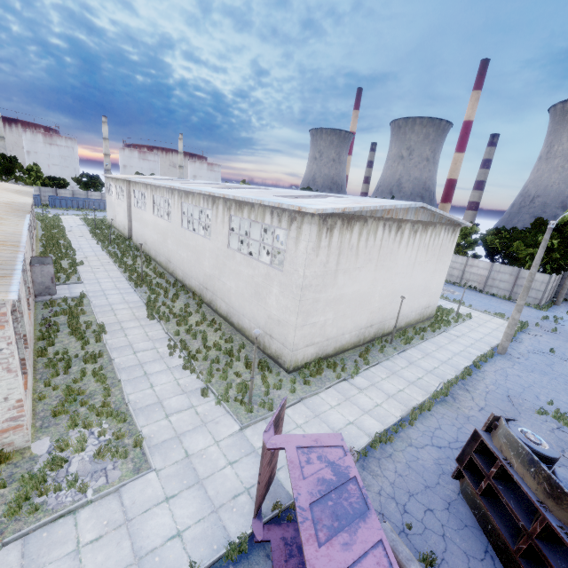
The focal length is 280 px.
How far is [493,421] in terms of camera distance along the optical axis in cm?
880

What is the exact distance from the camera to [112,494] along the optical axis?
25.9 feet

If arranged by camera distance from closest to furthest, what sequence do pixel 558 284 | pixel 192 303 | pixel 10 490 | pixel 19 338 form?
pixel 10 490, pixel 19 338, pixel 192 303, pixel 558 284

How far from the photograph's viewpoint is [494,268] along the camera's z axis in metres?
34.8

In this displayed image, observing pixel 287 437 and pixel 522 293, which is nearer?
pixel 287 437

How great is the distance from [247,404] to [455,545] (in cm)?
764

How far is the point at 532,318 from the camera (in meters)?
27.8

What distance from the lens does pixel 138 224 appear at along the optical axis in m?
34.1

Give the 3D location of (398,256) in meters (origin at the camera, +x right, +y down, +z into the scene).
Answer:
(7.11, -1.67, 17.56)

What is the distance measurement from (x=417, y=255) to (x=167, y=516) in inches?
729

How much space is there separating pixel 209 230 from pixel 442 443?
130ft

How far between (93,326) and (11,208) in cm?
1296

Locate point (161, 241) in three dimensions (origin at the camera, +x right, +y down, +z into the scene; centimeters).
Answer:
(-1198, -414, 2789)

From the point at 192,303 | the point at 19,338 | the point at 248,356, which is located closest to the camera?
the point at 19,338

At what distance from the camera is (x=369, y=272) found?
16.0 metres

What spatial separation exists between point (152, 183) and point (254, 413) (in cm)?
2443

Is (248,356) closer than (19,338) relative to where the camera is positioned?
No

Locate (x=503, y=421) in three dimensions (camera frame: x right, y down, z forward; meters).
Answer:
(6.59, 4.11, 8.52)

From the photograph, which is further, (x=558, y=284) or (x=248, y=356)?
(x=558, y=284)

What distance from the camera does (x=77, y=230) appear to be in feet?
136

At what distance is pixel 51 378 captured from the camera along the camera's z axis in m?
11.9

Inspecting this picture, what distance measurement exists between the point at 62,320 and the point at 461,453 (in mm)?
20290

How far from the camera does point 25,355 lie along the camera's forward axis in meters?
10.4
